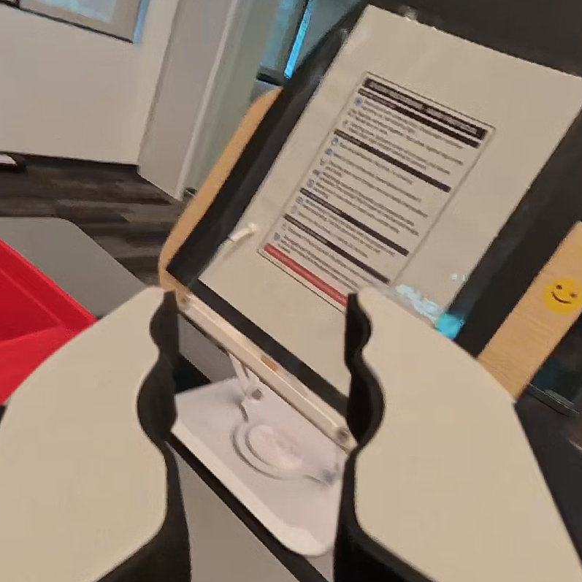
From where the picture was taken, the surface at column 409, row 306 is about 45.6 centimeters away.
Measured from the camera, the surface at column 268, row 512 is 52.5 centimeters away.
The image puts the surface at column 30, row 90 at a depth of 310.8 centimeters.
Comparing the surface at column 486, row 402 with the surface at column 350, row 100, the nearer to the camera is the surface at column 486, row 402.
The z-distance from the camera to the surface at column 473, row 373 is 10.1 centimeters.
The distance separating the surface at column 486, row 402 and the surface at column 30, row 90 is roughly 348.8 centimeters.
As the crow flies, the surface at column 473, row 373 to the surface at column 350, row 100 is 44.9 centimeters.
